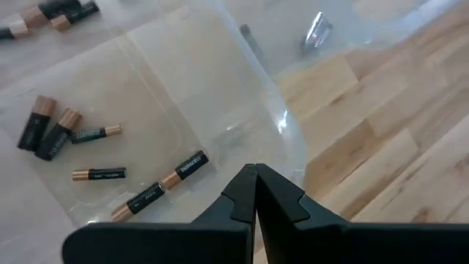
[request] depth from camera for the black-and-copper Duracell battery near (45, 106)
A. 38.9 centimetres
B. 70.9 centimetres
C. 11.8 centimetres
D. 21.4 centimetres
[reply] D
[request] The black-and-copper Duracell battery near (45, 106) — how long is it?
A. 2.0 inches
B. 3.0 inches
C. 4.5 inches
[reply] A
